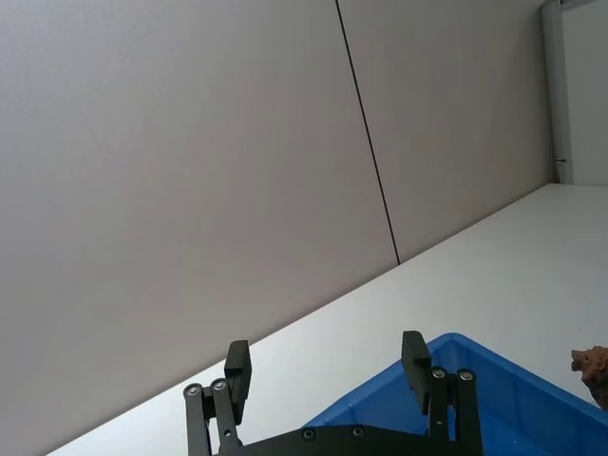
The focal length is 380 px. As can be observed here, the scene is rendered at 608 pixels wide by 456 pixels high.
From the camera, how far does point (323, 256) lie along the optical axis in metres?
0.578

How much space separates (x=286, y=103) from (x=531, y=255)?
1.409 ft

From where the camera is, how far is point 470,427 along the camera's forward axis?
12.5 cm

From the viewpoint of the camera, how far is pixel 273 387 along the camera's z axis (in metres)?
0.444

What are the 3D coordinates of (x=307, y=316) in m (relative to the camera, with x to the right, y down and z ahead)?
(0.003, 0.143, 0.568)

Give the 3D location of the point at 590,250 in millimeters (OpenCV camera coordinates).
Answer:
(409, 40, 532)

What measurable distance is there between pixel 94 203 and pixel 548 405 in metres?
0.467

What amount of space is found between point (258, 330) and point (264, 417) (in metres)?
0.153

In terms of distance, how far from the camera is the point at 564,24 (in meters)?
0.654

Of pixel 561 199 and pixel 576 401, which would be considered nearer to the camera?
pixel 576 401

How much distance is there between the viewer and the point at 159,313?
0.471 meters

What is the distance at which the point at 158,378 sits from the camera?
19.02 inches

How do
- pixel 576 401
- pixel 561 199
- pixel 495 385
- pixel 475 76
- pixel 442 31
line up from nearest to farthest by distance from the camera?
pixel 576 401 < pixel 495 385 < pixel 442 31 < pixel 475 76 < pixel 561 199

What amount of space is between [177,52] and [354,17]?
0.265 m

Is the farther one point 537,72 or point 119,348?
point 537,72

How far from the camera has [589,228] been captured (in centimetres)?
58.8

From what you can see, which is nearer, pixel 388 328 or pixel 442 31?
pixel 388 328

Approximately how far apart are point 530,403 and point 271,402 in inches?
10.28

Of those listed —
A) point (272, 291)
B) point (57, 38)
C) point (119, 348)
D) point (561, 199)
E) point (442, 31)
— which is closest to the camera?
point (57, 38)

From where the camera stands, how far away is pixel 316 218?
1.849 feet

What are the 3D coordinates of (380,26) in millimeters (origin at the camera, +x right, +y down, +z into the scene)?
(114, -298, 564)

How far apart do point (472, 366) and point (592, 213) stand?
479 mm

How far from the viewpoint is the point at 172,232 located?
466 mm
